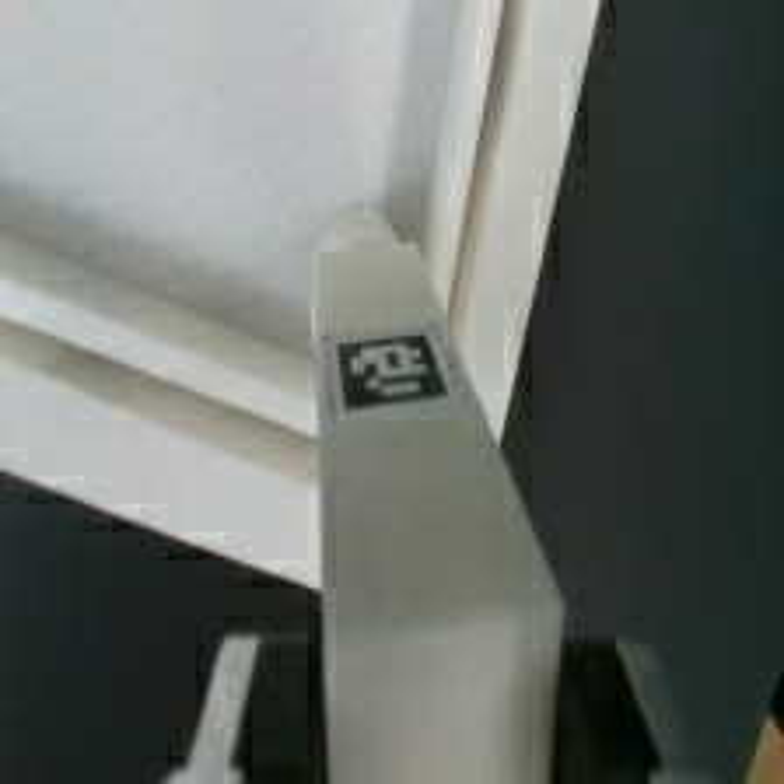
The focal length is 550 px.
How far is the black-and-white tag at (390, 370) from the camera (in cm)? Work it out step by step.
Actual size ≈ 1.9 cm
Edges: (340, 378), (434, 364)
Size in pixels = √((434 − 340)² + (378 − 364)²) = 95 px
Depth = focal length × actual size / size in pixels = 550 × 1.9 / 95 = 11.0 cm
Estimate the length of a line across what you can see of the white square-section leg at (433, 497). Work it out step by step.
Actual size ≈ 3.0 cm
Edges: (325, 500), (517, 495)
Size in pixels = √((517 − 325)² + (500 − 495)²) = 192 px
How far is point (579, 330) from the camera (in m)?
0.213
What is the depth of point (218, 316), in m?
0.191
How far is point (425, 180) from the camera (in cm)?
19.2
